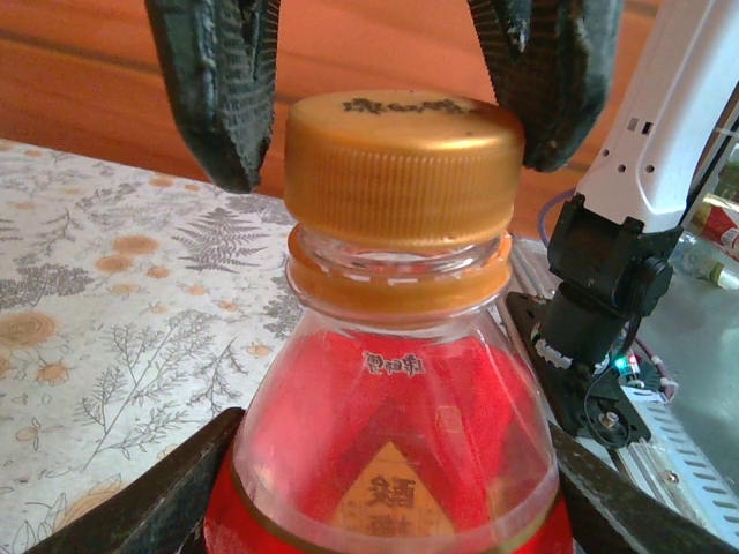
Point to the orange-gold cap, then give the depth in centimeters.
404,156, 4.4cm
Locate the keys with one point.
This photo doesn't show any keys.
